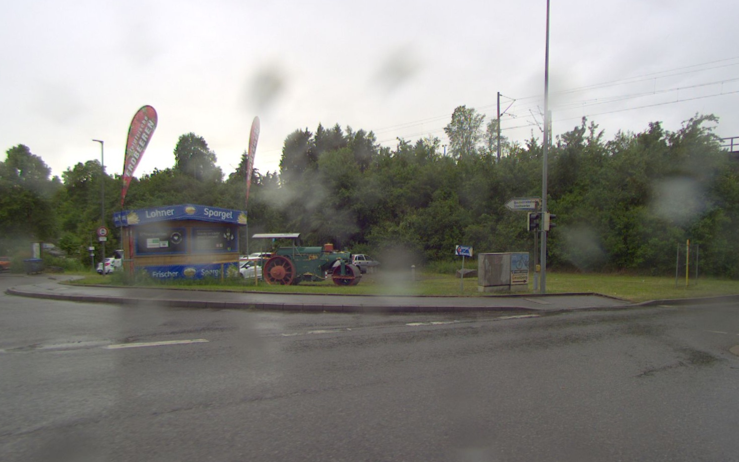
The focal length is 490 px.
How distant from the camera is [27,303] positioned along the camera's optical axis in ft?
38.7

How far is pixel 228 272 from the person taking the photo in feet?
58.1

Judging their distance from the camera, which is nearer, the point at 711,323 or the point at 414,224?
the point at 711,323

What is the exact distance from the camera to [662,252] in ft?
97.5

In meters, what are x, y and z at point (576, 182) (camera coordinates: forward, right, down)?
(37.28, 15.17, -3.40)

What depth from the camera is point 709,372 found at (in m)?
8.12

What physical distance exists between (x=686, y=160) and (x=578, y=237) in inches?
305

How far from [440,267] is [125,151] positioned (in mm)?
23540

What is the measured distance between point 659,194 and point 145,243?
31550mm

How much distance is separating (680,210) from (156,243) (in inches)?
1143

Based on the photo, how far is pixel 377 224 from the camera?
1690 inches

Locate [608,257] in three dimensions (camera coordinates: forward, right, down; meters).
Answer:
(31.74, 14.97, 1.62)

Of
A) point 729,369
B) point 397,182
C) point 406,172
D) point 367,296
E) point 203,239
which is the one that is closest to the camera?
point 729,369

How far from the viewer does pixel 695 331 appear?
8.34 metres

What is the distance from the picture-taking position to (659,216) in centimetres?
3064

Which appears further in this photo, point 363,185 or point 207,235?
point 363,185

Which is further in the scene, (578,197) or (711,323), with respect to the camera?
(578,197)

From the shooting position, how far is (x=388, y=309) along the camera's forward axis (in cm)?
1263

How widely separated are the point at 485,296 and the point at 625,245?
2137 cm

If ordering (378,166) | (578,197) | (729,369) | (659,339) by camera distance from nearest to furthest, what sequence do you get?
(729,369) → (659,339) → (578,197) → (378,166)

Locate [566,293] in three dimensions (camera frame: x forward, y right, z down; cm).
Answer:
(1658, 649, 202)

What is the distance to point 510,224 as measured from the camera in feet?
112

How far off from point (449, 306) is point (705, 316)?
5.91 m
